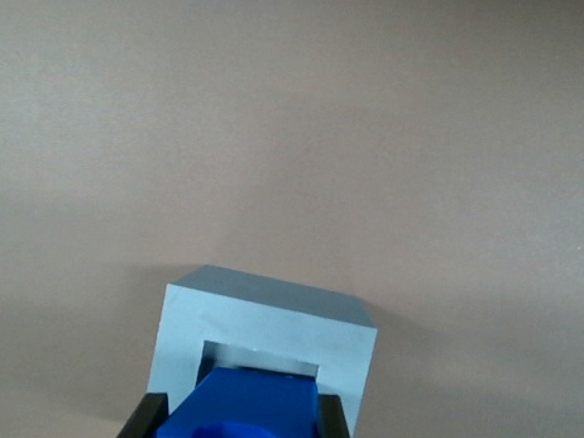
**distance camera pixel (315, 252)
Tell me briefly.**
Maybe 28 cm.

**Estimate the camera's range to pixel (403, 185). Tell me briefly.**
I'd say 28 cm.

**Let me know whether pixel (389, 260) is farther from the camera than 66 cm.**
nope

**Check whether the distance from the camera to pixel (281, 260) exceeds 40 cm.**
nope

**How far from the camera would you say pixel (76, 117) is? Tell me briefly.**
The depth is 28 cm.

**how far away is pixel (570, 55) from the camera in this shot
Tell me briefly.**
28 cm.

